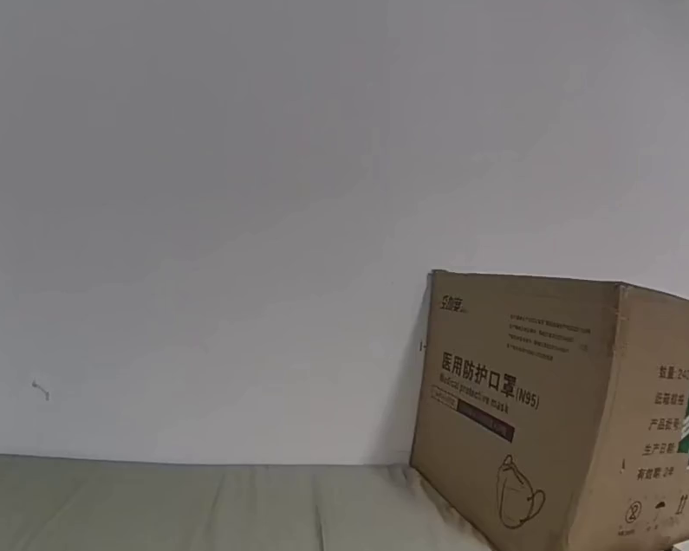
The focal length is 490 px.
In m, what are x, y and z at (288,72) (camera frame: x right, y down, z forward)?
(-0.107, -0.482, 1.119)

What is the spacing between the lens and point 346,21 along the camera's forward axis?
1.160 metres

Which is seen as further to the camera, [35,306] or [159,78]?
[159,78]

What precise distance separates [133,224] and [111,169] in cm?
13.7

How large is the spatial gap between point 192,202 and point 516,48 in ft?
3.265

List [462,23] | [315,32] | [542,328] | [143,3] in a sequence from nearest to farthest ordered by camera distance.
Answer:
[542,328], [143,3], [315,32], [462,23]

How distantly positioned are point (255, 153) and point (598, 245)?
0.993 meters

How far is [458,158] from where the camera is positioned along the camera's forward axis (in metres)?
1.246

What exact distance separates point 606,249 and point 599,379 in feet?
2.716

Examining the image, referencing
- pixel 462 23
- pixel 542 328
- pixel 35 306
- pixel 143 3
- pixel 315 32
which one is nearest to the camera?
pixel 542 328

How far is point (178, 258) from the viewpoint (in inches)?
41.02

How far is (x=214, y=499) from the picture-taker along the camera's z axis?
2.831 ft

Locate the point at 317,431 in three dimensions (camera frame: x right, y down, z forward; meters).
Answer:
(-0.057, 0.371, 1.148)

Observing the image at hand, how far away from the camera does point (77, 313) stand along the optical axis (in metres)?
0.966

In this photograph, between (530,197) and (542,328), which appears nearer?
(542,328)

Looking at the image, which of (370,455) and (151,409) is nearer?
(151,409)

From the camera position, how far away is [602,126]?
1382 millimetres

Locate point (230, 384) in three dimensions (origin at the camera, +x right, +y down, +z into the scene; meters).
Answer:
(-0.257, 0.246, 1.078)

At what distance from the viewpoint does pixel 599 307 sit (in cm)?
71.0

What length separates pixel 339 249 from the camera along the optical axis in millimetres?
1161

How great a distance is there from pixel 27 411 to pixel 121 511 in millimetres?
387

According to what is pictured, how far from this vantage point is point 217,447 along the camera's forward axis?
1.067 m

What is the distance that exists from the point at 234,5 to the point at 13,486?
3.911ft
